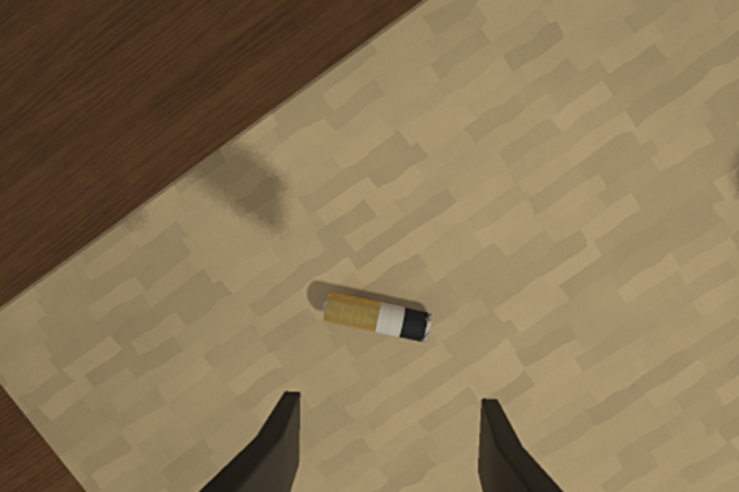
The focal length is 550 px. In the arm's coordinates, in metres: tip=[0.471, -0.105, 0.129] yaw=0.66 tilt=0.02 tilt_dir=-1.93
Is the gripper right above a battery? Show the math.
Battery: at (377, 316)
Going straight down, the gripper lands at: (396, 321)
Error right in the picture ≈ -0.009 m
Error up in the picture ≈ 0.002 m
Picture right, in the arm's axes = (cos(yaw), sin(yaw)) = (cos(0.66), sin(0.66)) = (0.790, 0.613)
Picture up, in the arm's axes = (-sin(yaw), cos(yaw)) = (-0.613, 0.790)
Move = error right × picture right + error up × picture up = -0.009 × (0.790, 0.613) + 0.002 × (-0.613, 0.790) = (-0.008, -0.004) m
Target = tip + move = (0.471, -0.105) + (-0.008, -0.004) = (0.463, -0.109) m
Length of the move = √((-0.008)² + (-0.004)²) = 0.009 m
Lined up (within 0.02 m)? 0.009 < 0.02, so yes
